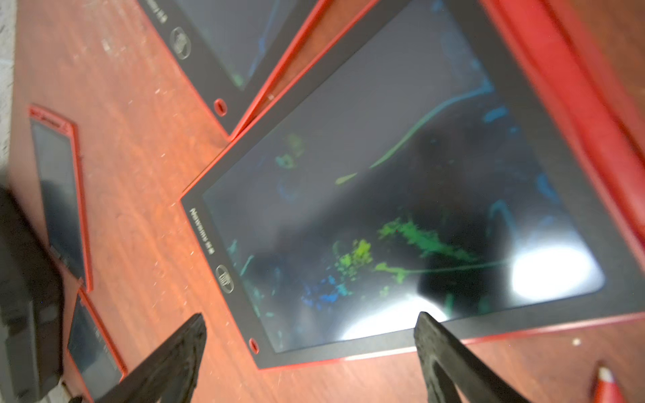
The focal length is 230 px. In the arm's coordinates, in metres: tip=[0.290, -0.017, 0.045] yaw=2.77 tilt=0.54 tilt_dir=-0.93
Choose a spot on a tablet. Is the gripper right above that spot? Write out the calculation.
Tablet: at (404, 195)
Going straight down, the gripper lands at: (344, 284)
Gap right in the image ≈ 0.028 m
Gap up in the image ≈ 0.050 m
Image right, in the arm's axes = (cos(yaw), sin(yaw)) = (cos(2.77), sin(2.77)) = (-0.932, 0.363)
Image up, in the arm's axes = (-sin(yaw), cos(yaw)) = (-0.363, -0.932)
Move = gap right × image right + gap up × image up = 0.028 × (-0.932, 0.363) + 0.050 × (-0.363, -0.932) = (-0.044, -0.036) m
Goal = tip + move = (0.290, -0.017) + (-0.044, -0.036) = (0.246, -0.053) m
Distance to move = √((-0.044)² + (-0.036)²) = 0.057 m
Lined up (within 0.02 m)? 0.057 ≥ 0.02, so no
